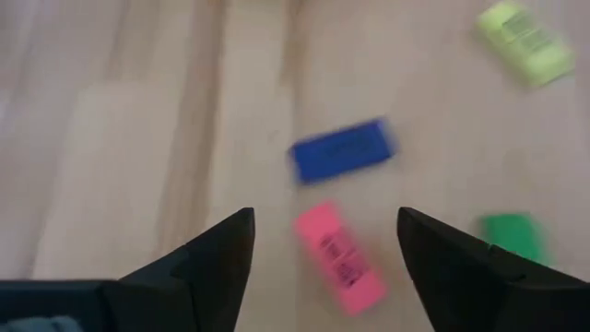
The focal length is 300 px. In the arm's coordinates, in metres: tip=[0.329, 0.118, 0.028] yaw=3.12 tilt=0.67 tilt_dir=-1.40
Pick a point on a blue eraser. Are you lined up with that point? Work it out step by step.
Blue eraser: at (328, 155)
Where the gripper would land if it went straight down: (329, 226)
Offset right in the image ≈ 0.001 m
Offset up in the image ≈ 0.035 m
Image right, in the arm's axes = (cos(yaw), sin(yaw)) = (cos(3.12), sin(3.12)) = (-1.000, 0.022)
Image up, in the arm's axes = (-sin(yaw), cos(yaw)) = (-0.022, -1.000)
Move = offset right × image right + offset up × image up = 0.001 × (-1.000, 0.022) + 0.035 × (-0.022, -1.000) = (-0.002, -0.035) m
Target = tip + move = (0.329, 0.118) + (-0.002, -0.035) = (0.327, 0.083) m
Distance to move = √((-0.002)² + (-0.035)²) = 0.035 m
Lined up (within 0.02 m)? 0.035 ≥ 0.02, so no
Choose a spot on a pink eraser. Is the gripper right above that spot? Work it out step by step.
Pink eraser: at (357, 284)
Where the gripper would land if it went straight down: (329, 226)
Offset right in the image ≈ 0.012 m
Offset up in the image ≈ -0.026 m
Image right, in the arm's axes = (cos(yaw), sin(yaw)) = (cos(3.12), sin(3.12)) = (-1.000, 0.022)
Image up, in the arm's axes = (-sin(yaw), cos(yaw)) = (-0.022, -1.000)
Move = offset right × image right + offset up × image up = 0.012 × (-1.000, 0.022) + (-0.026) × (-0.022, -1.000) = (-0.011, 0.026) m
Target = tip + move = (0.329, 0.118) + (-0.011, 0.026) = (0.318, 0.144) m
Distance to move = √((-0.011)² + 0.026²) = 0.028 m
Lined up (within 0.02 m)? 0.028 ≥ 0.02, so no
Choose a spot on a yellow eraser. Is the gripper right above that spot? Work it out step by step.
Yellow eraser: at (539, 56)
Where the gripper would land if it went straight down: (329, 226)
Offset right in the image ≈ 0.110 m
Offset up in the image ≈ 0.083 m
Image right, in the arm's axes = (cos(yaw), sin(yaw)) = (cos(3.12), sin(3.12)) = (-1.000, 0.022)
Image up, in the arm's axes = (-sin(yaw), cos(yaw)) = (-0.022, -1.000)
Move = offset right × image right + offset up × image up = 0.110 × (-1.000, 0.022) + 0.083 × (-0.022, -1.000) = (-0.112, -0.081) m
Target = tip + move = (0.329, 0.118) + (-0.112, -0.081) = (0.217, 0.037) m
Distance to move = √((-0.112)² + (-0.081)²) = 0.138 m
Lined up (within 0.02 m)? 0.138 ≥ 0.02, so no
